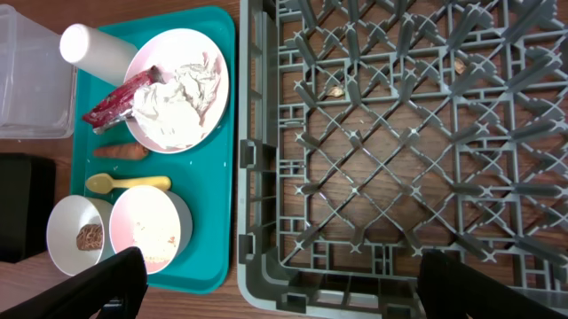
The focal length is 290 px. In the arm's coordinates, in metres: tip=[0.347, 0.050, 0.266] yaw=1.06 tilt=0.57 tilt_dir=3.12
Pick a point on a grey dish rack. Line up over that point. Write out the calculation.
Grey dish rack: at (470, 50)
Going straight down, the gripper lands at: (345, 200)
Gap right in the picture ~ 0.139 m
Gap up in the picture ~ 0.170 m
Picture right, in the arm's axes = (cos(yaw), sin(yaw)) = (cos(1.06), sin(1.06)) = (0.489, 0.872)
Picture up, in the arm's axes = (-sin(yaw), cos(yaw)) = (-0.872, 0.489)
Move = gap right * picture right + gap up * picture up = 0.139 * (0.489, 0.872) + 0.170 * (-0.872, 0.489) = (-0.080, 0.204) m
New position = tip + move = (0.347, 0.050) + (-0.080, 0.204) = (0.267, 0.254) m
Distance to move = sqrt((-0.080)**2 + 0.204**2) = 0.219 m
Lined up to begin with (within 0.02 m)? 0.219 >= 0.02, so no
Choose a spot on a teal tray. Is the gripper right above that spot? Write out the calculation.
Teal tray: at (198, 168)
Going straight down, the gripper lands at: (345, 200)
Gap right in the picture ~ -0.210 m
Gap up in the picture ~ 0.039 m
Picture right, in the arm's axes = (cos(yaw), sin(yaw)) = (cos(1.06), sin(1.06)) = (0.489, 0.872)
Picture up, in the arm's axes = (-sin(yaw), cos(yaw)) = (-0.872, 0.489)
Move = gap right * picture right + gap up * picture up = -0.210 * (0.489, 0.872) + 0.039 * (-0.872, 0.489) = (-0.137, -0.164) m
New position = tip + move = (0.347, 0.050) + (-0.137, -0.164) = (0.210, -0.114) m
Distance to move = sqrt((-0.137)**2 + (-0.164)**2) = 0.214 m
Lined up (within 0.02 m)? 0.214 >= 0.02, so no
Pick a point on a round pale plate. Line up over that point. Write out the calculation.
Round pale plate: at (178, 48)
Going straight down, the gripper lands at: (345, 200)
Gap right in the picture ~ -0.244 m
Gap up in the picture ~ 0.222 m
Picture right, in the arm's axes = (cos(yaw), sin(yaw)) = (cos(1.06), sin(1.06)) = (0.489, 0.872)
Picture up, in the arm's axes = (-sin(yaw), cos(yaw)) = (-0.872, 0.489)
Move = gap right * picture right + gap up * picture up = -0.244 * (0.489, 0.872) + 0.222 * (-0.872, 0.489) = (-0.313, -0.104) m
New position = tip + move = (0.347, 0.050) + (-0.313, -0.104) = (0.034, -0.054) m
Distance to move = sqrt((-0.313)**2 + (-0.104)**2) = 0.330 m
Lined up to begin with (within 0.02 m)? 0.330 >= 0.02, so no
